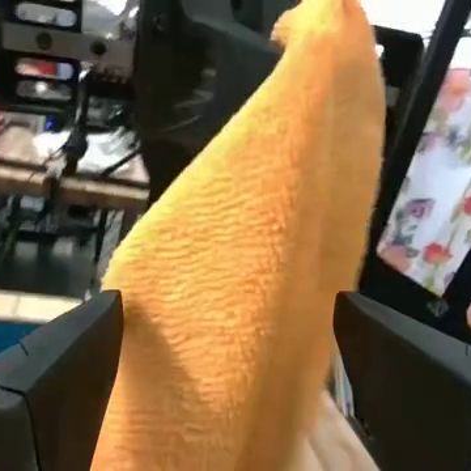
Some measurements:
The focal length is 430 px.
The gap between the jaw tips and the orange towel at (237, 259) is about 0.016 m.
